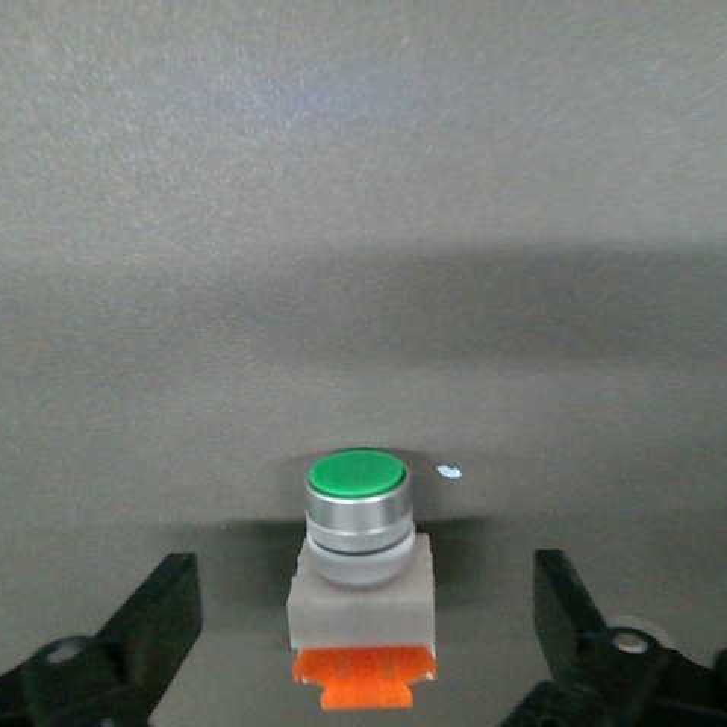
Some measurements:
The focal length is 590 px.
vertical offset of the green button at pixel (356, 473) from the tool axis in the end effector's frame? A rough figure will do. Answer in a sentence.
Move 4 cm up.

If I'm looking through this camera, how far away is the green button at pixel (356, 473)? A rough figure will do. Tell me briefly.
Depth: 15 cm.

